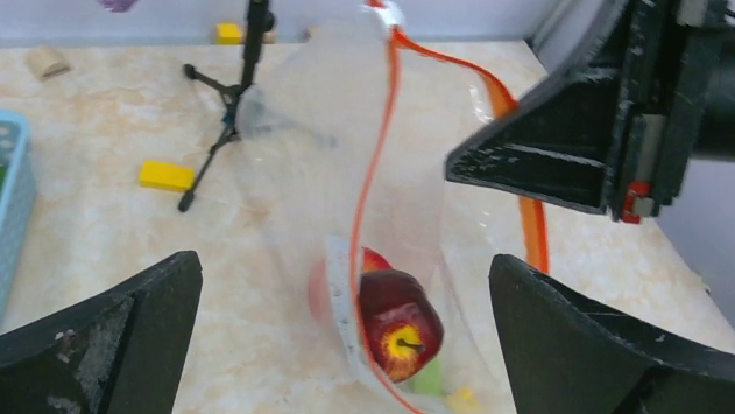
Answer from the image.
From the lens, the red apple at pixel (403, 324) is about 0.313 meters away.
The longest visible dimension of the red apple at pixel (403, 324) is 0.068 meters.
